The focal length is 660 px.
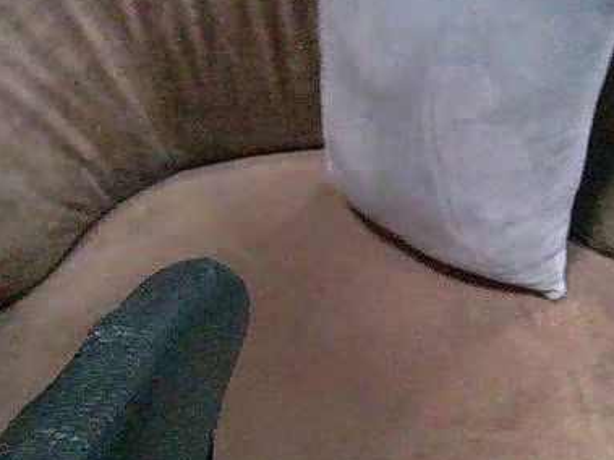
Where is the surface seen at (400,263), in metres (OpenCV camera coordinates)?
(0.086, 0.031, 0.598)

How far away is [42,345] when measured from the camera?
1.959ft

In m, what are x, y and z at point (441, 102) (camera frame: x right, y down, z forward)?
(0.093, -0.088, 0.452)

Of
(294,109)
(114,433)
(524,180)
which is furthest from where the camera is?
(294,109)

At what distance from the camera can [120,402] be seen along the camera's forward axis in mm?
66

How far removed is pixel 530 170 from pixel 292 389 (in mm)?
247

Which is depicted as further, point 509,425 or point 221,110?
point 221,110

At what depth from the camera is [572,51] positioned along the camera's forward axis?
1.295 ft

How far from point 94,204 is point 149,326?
0.659 metres

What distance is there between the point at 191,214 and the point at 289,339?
0.658 ft

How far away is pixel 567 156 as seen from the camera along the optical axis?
0.454 meters

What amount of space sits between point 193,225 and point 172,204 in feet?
0.158

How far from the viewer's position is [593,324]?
0.544 meters

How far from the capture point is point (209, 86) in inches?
27.08

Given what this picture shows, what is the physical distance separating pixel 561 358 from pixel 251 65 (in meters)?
0.411

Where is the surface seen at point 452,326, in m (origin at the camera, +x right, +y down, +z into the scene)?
(0.123, 0.082, 0.546)

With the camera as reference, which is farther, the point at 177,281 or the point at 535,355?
the point at 535,355

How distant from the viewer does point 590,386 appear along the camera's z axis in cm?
50.6

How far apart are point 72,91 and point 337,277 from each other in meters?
0.302

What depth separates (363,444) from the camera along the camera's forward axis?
0.487 metres

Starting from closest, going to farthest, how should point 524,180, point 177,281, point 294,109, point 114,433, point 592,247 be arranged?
point 114,433, point 177,281, point 524,180, point 592,247, point 294,109

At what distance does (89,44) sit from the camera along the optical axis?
63.8cm

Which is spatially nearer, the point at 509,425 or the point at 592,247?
the point at 509,425
